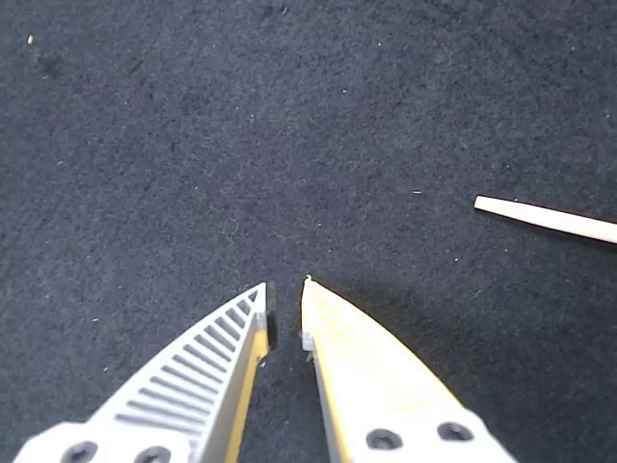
1. Check whether the distance from the camera to the spot at pixel 409,39 exceeds 30 cm. Write 1 for yes and 0 for no.
0
2. Distance of the spot at pixel 405,103 relative to the spot at pixel 385,314 in centimetres? Roughly is fine.
7 cm.
3. the depth at the spot at pixel 49,113 in centimetres? Roughly is fine.
16 cm.
4. please estimate depth for the spot at pixel 405,103
In centimetres, please. Roughly is fine.
15 cm.
5. From this vantage point, how far off is the spot at pixel 413,309 in centimetres? Roughly is fine.
14 cm.
